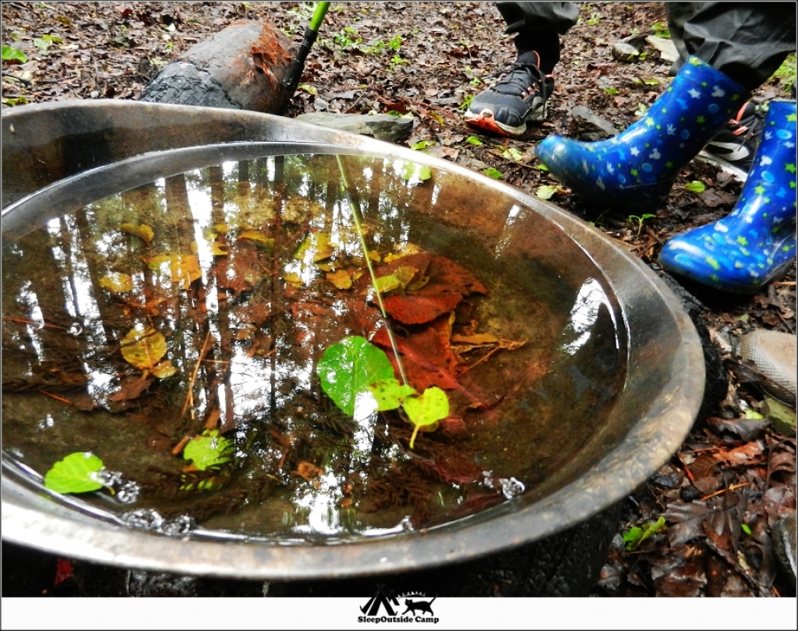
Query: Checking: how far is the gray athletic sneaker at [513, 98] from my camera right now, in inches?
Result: 39 in
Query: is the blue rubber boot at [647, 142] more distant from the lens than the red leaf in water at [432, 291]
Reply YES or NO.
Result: YES
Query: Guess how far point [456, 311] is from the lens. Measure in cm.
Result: 54 cm
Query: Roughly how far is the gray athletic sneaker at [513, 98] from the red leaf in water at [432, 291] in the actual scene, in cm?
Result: 56 cm
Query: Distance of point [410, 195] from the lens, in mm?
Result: 630 mm
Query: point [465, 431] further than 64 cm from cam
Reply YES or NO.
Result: NO
